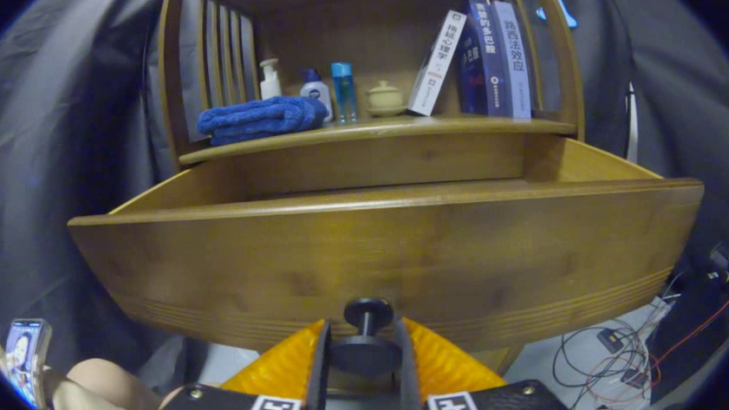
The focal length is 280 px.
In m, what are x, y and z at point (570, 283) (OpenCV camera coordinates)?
(0.131, 0.056, 0.139)

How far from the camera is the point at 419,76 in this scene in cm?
51.1

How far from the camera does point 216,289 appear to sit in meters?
0.149

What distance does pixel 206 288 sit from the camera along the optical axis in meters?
0.149

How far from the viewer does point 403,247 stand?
5.26 inches

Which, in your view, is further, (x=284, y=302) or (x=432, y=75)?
(x=432, y=75)

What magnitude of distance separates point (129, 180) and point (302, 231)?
774 millimetres

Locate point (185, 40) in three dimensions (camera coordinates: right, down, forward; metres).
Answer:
(-0.528, -0.572, 0.571)

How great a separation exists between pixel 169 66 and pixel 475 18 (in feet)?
1.590

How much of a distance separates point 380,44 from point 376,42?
11mm

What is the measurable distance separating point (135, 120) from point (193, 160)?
0.514 meters

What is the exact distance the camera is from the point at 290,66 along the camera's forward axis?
0.589 metres

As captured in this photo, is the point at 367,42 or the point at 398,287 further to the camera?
the point at 367,42

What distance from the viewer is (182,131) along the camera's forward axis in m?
0.333

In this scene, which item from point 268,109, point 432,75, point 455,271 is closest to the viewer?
point 455,271

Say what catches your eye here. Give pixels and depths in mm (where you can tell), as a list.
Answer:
- wooden drawer [393,250]: 134 mm
- dark knob [367,335]
- table [375,128]: 306 mm

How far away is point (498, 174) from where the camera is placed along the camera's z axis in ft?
1.423

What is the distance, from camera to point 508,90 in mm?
387
